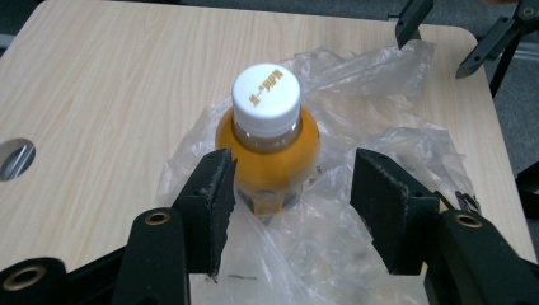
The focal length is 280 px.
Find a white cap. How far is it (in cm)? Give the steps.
Location: (266, 92)
Edge pixels: (265, 64), (265, 137)
Span in the image = 137 - 64 = 73 px
True span: about 3.2 cm
Distance from the camera = focal length * true span / span in the image = 280 * 3.2 / 73 = 12.3 cm
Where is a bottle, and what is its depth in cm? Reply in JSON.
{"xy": [268, 130], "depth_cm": 11.8}
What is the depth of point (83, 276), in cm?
6.0
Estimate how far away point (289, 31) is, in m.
0.362
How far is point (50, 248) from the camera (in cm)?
25.0
